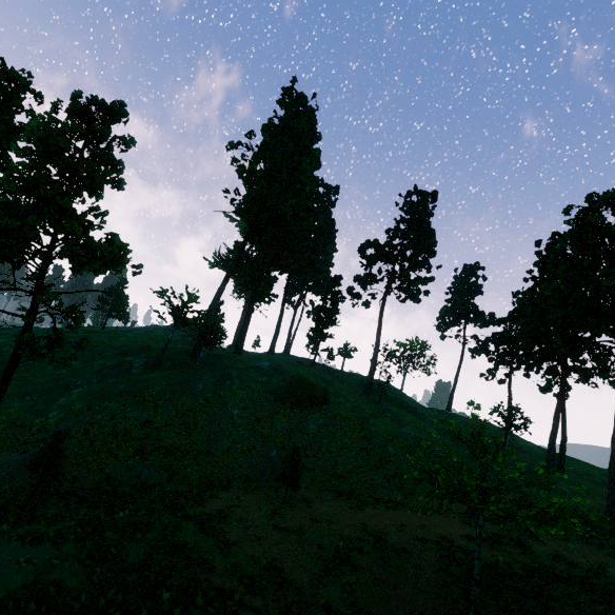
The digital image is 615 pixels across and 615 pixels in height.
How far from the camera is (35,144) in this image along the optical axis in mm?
16991

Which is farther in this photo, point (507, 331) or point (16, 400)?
point (507, 331)

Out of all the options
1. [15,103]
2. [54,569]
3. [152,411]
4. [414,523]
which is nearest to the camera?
[54,569]

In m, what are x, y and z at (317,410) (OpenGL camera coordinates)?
(1.11, -11.30, -37.25)

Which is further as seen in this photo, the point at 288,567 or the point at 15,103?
the point at 15,103

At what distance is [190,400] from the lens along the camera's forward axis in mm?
34525

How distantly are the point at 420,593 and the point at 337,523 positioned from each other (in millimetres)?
6322

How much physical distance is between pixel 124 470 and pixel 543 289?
4786 cm

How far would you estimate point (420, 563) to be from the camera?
16.5 meters

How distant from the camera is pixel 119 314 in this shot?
230ft

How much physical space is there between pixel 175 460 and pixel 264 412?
10.9 m

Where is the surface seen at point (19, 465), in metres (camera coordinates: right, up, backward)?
(-18.18, -10.01, -21.39)

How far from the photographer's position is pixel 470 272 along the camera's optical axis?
7099 centimetres

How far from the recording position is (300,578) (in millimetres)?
14033

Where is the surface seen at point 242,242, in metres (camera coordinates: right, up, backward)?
(-10.52, 10.53, -54.63)

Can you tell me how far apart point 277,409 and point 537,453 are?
132ft

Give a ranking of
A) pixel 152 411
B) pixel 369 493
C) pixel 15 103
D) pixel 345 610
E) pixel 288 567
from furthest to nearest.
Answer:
pixel 15 103
pixel 152 411
pixel 369 493
pixel 288 567
pixel 345 610

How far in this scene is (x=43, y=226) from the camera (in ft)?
62.9

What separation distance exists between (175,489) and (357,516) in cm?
1179

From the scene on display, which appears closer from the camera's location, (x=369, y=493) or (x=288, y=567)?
(x=288, y=567)

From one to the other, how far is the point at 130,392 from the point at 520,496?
38069 mm

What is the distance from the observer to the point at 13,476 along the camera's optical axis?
2072 cm

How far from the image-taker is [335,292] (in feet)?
187
